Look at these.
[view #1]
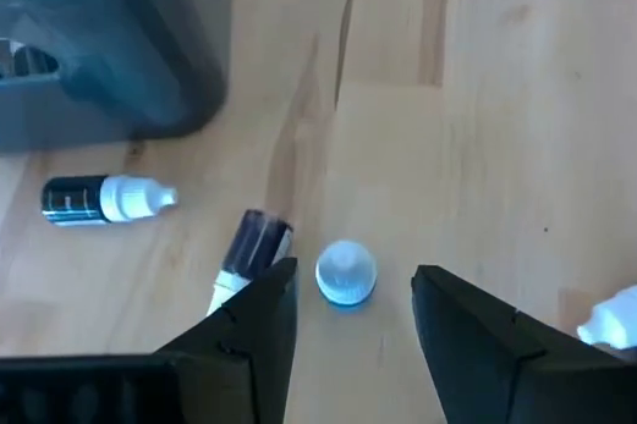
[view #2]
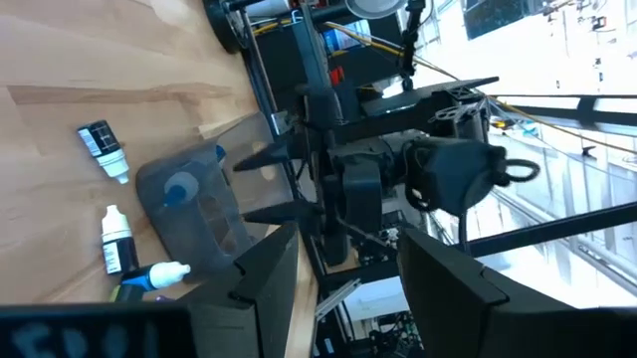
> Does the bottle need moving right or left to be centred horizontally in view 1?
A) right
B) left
A)
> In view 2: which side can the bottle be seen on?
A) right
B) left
B)
